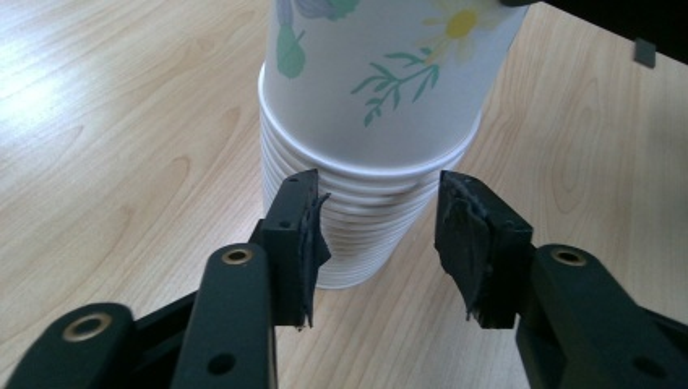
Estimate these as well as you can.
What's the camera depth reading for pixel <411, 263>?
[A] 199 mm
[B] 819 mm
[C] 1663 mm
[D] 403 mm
A
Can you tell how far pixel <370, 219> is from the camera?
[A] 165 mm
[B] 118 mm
B
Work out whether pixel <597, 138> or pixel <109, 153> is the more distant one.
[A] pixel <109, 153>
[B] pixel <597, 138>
B
